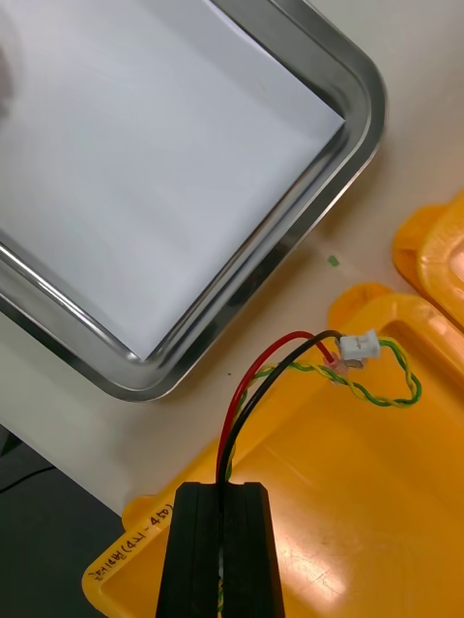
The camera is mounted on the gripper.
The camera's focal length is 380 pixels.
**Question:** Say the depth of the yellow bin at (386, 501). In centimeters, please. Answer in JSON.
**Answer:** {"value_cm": 29.7}

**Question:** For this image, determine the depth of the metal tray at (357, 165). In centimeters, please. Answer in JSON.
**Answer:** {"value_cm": 21.0}

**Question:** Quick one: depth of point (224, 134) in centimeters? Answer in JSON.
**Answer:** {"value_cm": 24.1}

